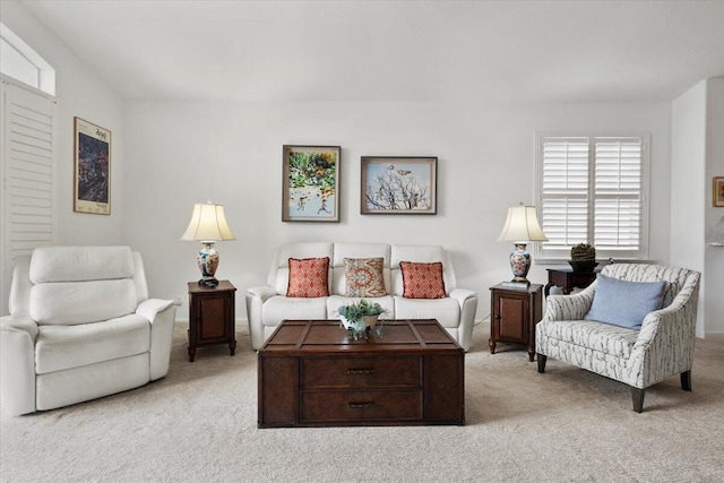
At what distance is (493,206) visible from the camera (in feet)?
15.3

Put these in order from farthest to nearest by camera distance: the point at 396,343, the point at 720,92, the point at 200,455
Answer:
the point at 720,92
the point at 396,343
the point at 200,455

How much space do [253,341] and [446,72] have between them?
3.27 metres

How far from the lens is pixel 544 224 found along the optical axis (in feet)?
15.2

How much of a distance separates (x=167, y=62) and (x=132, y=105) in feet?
3.42

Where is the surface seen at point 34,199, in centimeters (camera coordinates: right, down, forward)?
(-276, -35, 329)

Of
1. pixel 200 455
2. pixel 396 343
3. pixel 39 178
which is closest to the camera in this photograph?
pixel 200 455

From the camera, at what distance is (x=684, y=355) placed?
269 centimetres

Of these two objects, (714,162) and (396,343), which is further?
(714,162)

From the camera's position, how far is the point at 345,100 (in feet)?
15.1

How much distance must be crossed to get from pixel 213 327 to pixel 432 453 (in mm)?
2299

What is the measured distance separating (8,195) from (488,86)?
14.8 feet

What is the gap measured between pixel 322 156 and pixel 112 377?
2989 mm

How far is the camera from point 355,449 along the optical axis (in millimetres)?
2002

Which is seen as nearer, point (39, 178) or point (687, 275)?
point (687, 275)

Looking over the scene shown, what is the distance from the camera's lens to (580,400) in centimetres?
259

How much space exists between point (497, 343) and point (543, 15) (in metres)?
2.95

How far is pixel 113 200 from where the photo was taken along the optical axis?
4.39 metres

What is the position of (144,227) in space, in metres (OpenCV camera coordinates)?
(-2.55, -0.16, 4.58)

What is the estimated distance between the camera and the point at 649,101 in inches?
181

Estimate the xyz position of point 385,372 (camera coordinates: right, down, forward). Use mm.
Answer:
(134, 761, 2266)

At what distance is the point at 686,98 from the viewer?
4.39 meters
